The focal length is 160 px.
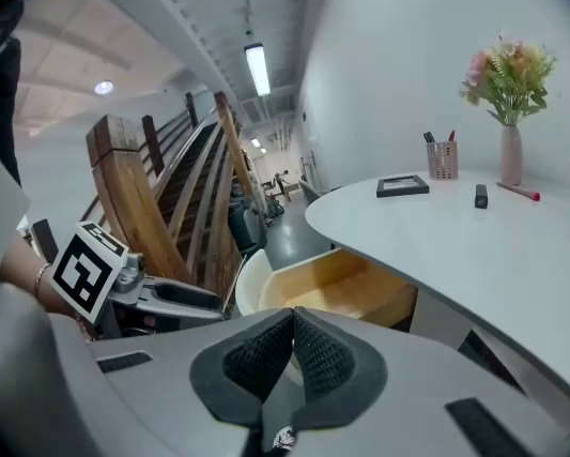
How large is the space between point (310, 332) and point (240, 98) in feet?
12.723

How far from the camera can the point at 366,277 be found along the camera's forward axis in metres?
0.430

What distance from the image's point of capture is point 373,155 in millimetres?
1051

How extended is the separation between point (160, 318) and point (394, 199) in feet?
1.401

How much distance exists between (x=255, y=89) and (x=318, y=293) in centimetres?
368.9

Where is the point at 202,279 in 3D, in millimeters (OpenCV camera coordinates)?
(-621, 388, 1131)

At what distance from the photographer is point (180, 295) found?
0.200 metres

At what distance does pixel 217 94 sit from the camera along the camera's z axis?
211.1cm

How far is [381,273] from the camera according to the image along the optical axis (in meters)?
0.416

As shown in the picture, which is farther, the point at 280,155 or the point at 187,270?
the point at 280,155

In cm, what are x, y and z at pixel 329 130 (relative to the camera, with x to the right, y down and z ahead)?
(55.3, -122.9, 178.9)

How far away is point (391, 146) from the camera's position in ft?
2.646

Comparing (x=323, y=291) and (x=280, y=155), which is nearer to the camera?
(x=323, y=291)

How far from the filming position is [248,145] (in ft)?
12.819

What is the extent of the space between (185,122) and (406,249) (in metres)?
5.297

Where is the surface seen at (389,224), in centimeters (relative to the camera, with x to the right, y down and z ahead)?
(15.7, -0.6, 21.7)

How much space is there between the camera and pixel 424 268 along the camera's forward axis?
0.397ft

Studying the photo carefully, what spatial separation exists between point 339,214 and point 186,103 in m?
5.874

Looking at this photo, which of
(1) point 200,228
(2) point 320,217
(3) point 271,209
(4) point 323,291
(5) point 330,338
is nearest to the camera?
(5) point 330,338

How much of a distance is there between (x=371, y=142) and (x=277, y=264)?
148.6 cm

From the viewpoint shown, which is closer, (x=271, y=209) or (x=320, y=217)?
(x=320, y=217)

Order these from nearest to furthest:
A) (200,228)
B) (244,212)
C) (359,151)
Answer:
(200,228) → (359,151) → (244,212)

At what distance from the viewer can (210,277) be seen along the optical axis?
1150mm
